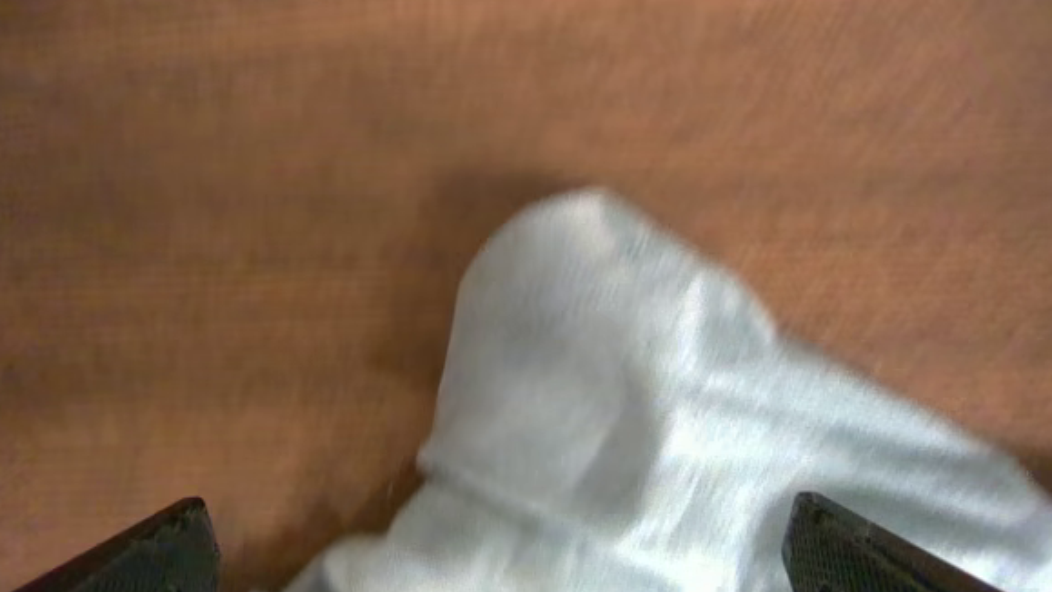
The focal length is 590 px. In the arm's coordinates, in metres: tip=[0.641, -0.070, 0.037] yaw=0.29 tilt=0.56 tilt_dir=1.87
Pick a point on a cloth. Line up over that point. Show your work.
Cloth: pixel (642, 420)
Spot straight below the gripper: (500, 487)
Gap right in the picture ≈ 0.031 m
Gap up in the picture ≈ 0.015 m
Picture right, in the arm's axes = (cos(yaw), sin(yaw)) = (cos(0.29), sin(0.29)) = (0.958, 0.286)
Picture up, in the arm's axes = (-sin(yaw), cos(yaw)) = (-0.286, 0.958)
Move = gap right × picture right + gap up × picture up = 0.031 × (0.958, 0.286) + 0.015 × (-0.286, 0.958) = (0.025, 0.023) m
Target = tip + move = (0.641, -0.070) + (0.025, 0.023) = (0.666, -0.047) m
Length of the move = √(0.025² + 0.023²) = 0.034 m
Lined up already (within 0.02 m)? 0.034 ≥ 0.02, so no
